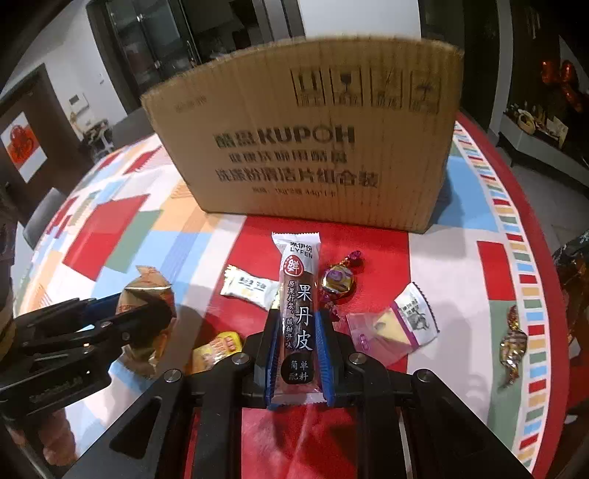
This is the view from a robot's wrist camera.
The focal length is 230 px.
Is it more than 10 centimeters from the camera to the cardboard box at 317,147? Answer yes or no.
yes
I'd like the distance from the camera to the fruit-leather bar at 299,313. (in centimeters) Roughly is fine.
12 centimeters from the camera.
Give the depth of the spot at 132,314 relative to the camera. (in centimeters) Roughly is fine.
Around 10 centimeters.
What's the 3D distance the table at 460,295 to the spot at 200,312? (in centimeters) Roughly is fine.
I get 21 centimeters.
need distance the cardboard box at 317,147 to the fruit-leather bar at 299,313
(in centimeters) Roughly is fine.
Close to 10 centimeters.
